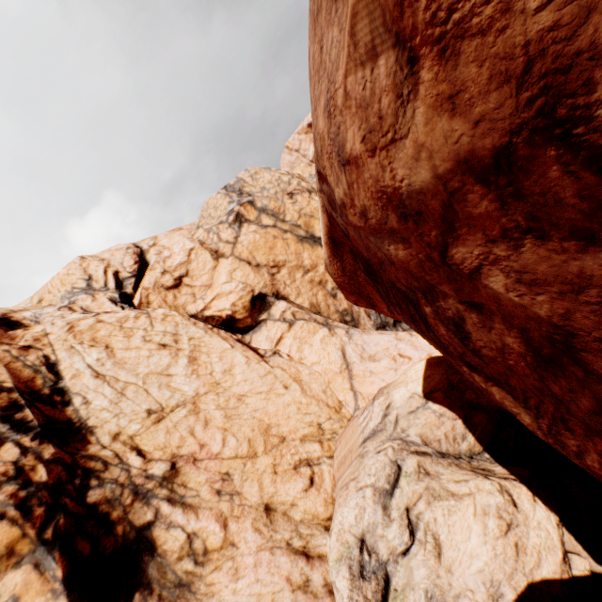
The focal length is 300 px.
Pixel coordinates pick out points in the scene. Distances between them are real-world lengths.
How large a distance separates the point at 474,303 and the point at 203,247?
2398 cm

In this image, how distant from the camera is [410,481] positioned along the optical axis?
31.3 ft

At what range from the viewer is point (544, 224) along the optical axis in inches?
63.6

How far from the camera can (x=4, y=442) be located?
1081cm

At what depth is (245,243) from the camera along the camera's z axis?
78.3 feet

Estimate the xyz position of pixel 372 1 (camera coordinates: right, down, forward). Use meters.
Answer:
(0.38, -1.61, 1.62)

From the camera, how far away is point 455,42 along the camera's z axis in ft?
4.50

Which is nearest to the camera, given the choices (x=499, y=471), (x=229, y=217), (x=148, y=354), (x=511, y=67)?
(x=511, y=67)

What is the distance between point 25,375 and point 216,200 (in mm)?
19339

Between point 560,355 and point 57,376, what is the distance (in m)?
19.0

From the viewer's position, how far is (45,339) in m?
16.2

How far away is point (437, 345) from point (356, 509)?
759 centimetres

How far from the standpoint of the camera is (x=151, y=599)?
9.95 m

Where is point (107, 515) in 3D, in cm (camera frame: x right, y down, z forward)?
(-692, 770, 1078)

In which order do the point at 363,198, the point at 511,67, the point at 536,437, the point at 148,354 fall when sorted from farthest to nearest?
1. the point at 148,354
2. the point at 536,437
3. the point at 363,198
4. the point at 511,67

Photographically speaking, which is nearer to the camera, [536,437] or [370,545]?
[370,545]

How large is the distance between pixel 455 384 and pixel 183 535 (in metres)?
11.8

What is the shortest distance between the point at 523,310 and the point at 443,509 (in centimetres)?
954

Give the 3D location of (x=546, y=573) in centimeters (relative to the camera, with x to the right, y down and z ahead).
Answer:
(662, 733, 810)

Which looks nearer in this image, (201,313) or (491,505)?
(491,505)

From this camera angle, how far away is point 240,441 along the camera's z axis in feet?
46.8

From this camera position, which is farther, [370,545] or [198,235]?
[198,235]

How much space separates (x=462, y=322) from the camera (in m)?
3.01
